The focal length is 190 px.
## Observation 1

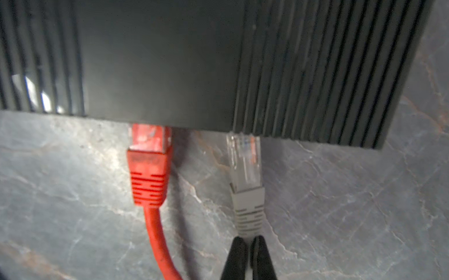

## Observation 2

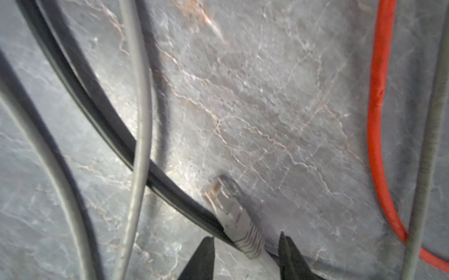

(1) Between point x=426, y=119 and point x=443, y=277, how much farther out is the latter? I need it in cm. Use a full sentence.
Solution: The range offset of point x=443, y=277 beyond point x=426, y=119 is 2.7 cm.
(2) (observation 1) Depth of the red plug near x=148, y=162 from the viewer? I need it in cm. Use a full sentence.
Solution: Looking through the camera, the red plug near x=148, y=162 is about 7.1 cm away.
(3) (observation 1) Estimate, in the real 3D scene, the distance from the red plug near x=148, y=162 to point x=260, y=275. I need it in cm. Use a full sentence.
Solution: Taking depth into account, the red plug near x=148, y=162 and point x=260, y=275 are 5.3 cm apart.
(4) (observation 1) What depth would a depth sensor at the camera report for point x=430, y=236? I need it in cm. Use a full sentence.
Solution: Relative to the camera, point x=430, y=236 sits at a depth of 10.7 cm.
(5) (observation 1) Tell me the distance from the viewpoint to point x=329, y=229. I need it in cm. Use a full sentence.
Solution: Point x=329, y=229 appears at a camera distance of 10.4 cm.
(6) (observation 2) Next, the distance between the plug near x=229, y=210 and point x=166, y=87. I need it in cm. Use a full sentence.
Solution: The plug near x=229, y=210 and point x=166, y=87 sit about 6.5 cm from each other.
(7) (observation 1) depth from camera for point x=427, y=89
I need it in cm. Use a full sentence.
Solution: The camera depth at point x=427, y=89 is 7.9 cm.
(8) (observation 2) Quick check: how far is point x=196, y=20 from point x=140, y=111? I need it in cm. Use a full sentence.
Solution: The direct distance between point x=196, y=20 and point x=140, y=111 works out to 4.5 cm.
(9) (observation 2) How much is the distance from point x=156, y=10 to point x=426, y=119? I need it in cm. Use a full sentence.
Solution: The distance from point x=156, y=10 to point x=426, y=119 is 14.0 cm.
